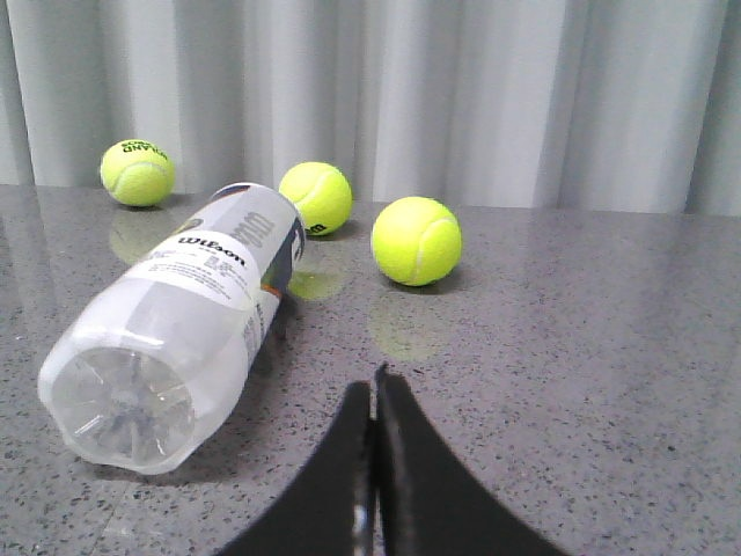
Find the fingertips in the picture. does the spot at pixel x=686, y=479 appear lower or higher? Lower
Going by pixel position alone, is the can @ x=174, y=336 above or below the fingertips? Above
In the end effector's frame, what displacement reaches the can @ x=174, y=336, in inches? 3.0 in left, 1.2 in down and 3.8 in forward
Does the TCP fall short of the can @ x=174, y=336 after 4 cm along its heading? Yes
